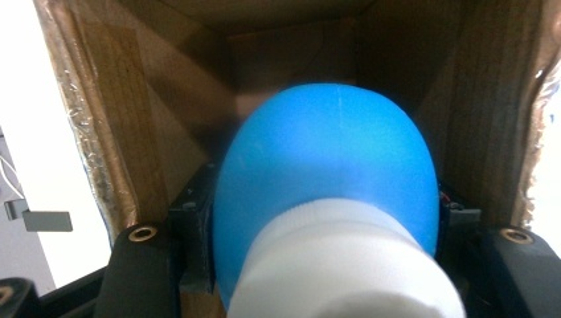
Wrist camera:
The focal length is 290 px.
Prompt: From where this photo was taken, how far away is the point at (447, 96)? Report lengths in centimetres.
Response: 9

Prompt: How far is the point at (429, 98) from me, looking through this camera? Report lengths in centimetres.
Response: 10

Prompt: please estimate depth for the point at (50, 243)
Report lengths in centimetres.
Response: 28

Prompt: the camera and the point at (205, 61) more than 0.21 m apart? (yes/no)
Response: No.

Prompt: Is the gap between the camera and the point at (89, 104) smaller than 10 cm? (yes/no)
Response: Yes.

